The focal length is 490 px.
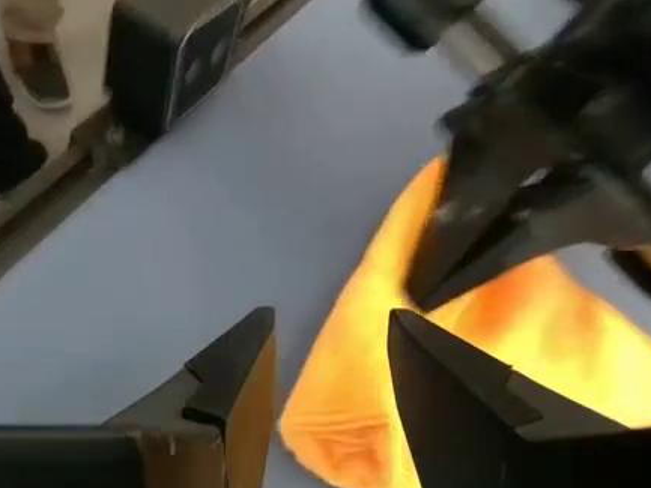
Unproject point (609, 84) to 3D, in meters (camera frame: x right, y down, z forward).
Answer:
(0.099, -0.056, 0.179)

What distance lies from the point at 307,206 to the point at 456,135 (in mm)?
67

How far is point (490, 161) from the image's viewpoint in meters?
0.191

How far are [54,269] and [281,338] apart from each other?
78 millimetres

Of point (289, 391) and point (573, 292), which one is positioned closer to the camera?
point (289, 391)

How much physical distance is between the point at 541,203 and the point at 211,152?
0.133m

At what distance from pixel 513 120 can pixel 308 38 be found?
0.143 meters

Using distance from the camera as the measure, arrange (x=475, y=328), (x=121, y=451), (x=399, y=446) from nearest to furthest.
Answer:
(x=121, y=451), (x=399, y=446), (x=475, y=328)

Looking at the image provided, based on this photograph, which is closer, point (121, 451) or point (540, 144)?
point (121, 451)

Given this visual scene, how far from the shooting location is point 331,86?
26.6cm

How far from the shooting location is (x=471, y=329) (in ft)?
0.730

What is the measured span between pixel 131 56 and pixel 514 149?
143mm

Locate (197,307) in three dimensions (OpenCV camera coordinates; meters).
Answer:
(-0.043, 0.021, 0.162)

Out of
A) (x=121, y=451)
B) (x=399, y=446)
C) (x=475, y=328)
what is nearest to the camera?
(x=121, y=451)

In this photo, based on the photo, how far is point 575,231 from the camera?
0.640 ft

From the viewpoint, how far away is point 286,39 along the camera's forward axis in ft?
0.882

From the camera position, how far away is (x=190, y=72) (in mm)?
175

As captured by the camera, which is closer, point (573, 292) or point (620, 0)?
point (620, 0)

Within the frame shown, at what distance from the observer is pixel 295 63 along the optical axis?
26.1cm

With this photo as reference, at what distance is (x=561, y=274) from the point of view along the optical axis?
26.4 centimetres

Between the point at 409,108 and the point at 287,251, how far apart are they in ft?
0.468

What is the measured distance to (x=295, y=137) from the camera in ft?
0.758

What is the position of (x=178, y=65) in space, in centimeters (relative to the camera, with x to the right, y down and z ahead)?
(-5.1, -6.2, 16.4)
